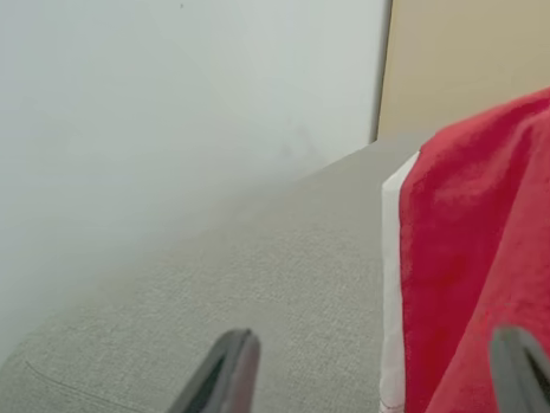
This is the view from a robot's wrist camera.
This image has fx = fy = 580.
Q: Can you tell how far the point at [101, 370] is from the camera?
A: Approximately 0.432 metres.
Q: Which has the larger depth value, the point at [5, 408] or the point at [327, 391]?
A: It's the point at [5, 408].
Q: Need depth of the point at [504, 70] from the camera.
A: Close to 1.577 metres.
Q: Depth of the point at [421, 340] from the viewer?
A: 0.253 metres.
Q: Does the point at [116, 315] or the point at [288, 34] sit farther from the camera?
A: It would be the point at [288, 34].
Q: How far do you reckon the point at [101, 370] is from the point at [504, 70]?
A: roughly 1.457 metres
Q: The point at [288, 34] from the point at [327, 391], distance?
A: About 0.945 metres, straight-line.
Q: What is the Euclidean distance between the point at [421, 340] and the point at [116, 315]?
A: ~0.302 metres
